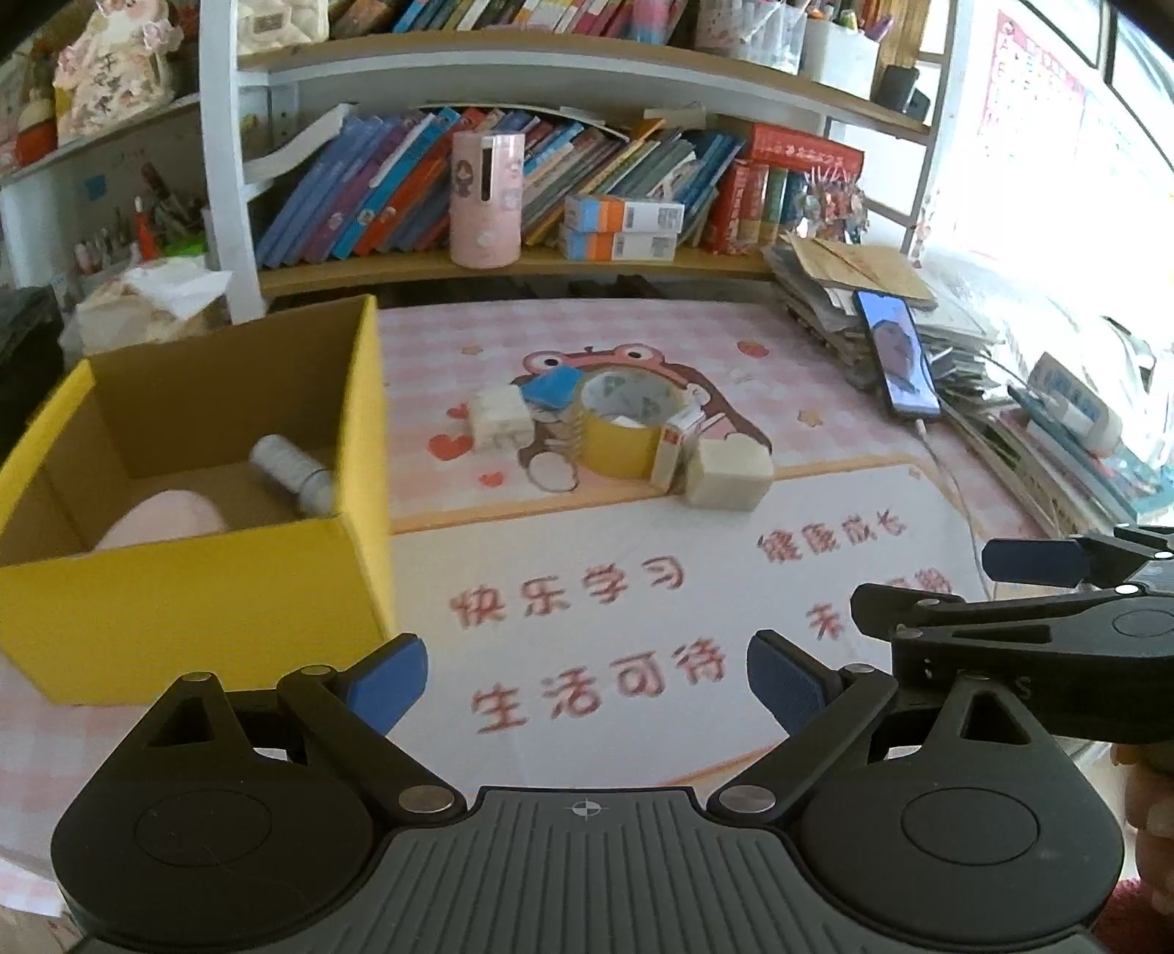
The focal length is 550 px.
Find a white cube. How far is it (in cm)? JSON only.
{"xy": [499, 418], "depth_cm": 38.6}
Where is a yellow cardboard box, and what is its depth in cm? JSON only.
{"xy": [198, 580], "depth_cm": 17.0}
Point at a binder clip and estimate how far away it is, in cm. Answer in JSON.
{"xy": [554, 388], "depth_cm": 45.5}
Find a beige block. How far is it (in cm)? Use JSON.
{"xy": [730, 473], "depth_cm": 34.6}
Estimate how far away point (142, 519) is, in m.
0.219
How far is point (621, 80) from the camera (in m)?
0.657
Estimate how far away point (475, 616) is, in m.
0.293
